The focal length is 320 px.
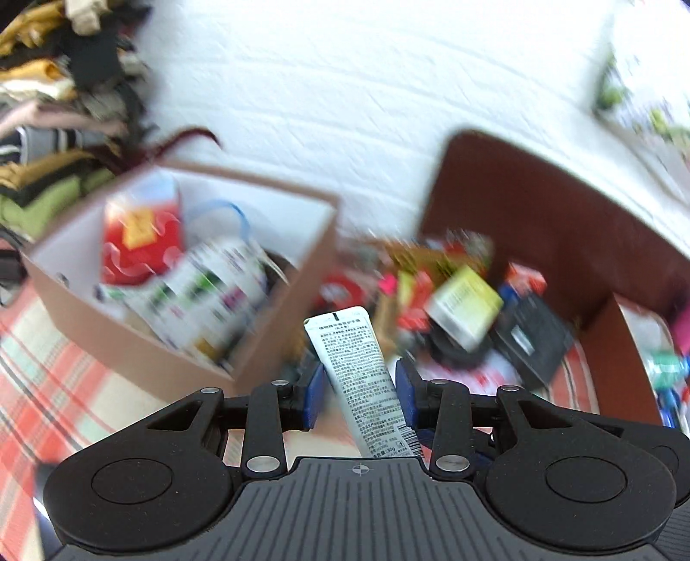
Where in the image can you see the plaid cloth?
[51, 345]

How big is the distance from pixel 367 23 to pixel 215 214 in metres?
0.32

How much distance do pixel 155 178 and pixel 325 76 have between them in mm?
287

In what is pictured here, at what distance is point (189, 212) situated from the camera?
14.83 inches

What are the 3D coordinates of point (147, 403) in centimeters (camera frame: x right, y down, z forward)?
(-20.5, 10.8, 25.1)

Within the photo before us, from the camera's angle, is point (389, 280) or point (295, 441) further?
point (389, 280)

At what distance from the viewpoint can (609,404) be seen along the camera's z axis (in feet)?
1.14

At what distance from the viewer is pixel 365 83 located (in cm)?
35.1

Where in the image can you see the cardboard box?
(275, 341)

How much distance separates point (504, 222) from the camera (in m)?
0.41

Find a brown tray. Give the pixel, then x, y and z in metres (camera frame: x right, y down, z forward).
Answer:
(539, 216), at (0.251, -0.106, 0.388)

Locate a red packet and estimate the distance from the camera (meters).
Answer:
(137, 242), 0.300 meters

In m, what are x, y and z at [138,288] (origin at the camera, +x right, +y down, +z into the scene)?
(-0.222, -0.004, 0.271)

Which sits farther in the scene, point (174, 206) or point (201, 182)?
point (201, 182)

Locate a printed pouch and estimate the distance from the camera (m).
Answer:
(206,298), 0.262 m

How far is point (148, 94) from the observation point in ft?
1.25

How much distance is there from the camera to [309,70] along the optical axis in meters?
0.35

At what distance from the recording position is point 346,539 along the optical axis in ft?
0.14

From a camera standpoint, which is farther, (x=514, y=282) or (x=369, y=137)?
(x=514, y=282)

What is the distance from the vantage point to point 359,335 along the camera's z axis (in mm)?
152

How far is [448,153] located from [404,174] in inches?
2.75
